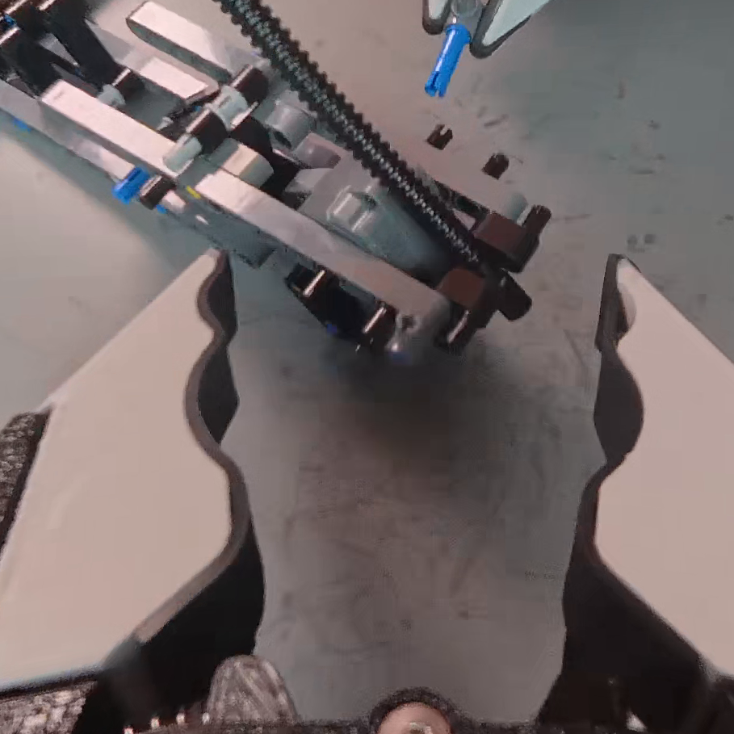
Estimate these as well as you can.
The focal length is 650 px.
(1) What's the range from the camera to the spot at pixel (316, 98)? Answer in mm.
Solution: The camera is 122 mm from the spot at pixel (316, 98).
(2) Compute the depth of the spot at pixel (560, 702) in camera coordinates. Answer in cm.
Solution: Close to 15.6 cm.
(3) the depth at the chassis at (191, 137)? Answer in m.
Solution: Depth: 0.150 m.
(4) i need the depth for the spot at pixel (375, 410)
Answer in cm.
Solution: Estimated at 18.4 cm.
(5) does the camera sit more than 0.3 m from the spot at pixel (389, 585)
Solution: No.
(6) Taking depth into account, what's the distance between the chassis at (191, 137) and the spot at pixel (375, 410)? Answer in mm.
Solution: That's roughly 85 mm.
